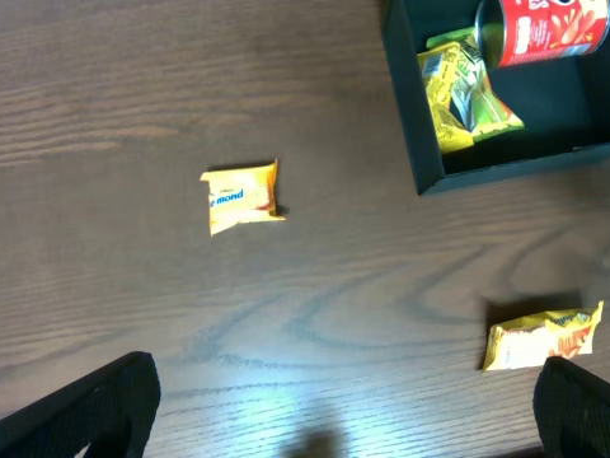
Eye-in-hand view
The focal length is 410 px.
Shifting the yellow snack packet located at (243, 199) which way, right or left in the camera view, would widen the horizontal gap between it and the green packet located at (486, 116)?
Left.

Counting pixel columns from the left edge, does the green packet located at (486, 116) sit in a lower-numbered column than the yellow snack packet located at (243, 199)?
No.

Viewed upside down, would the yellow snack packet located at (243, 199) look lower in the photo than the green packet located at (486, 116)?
No.

